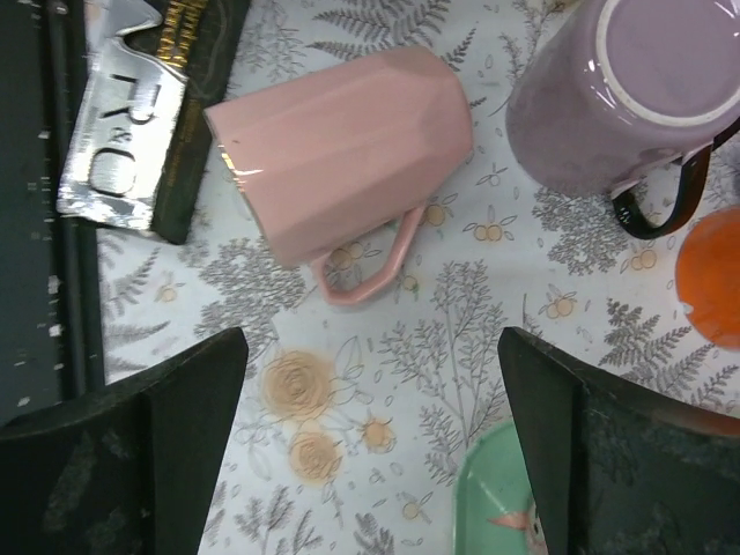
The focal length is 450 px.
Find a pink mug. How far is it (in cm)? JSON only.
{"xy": [335, 150], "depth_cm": 18.8}
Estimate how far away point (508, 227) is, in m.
0.270
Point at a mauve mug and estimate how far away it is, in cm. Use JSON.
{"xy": [630, 91], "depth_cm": 18.7}
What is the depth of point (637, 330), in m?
0.271
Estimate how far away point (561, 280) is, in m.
0.270
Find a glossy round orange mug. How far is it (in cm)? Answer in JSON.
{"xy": [708, 266], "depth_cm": 25.1}
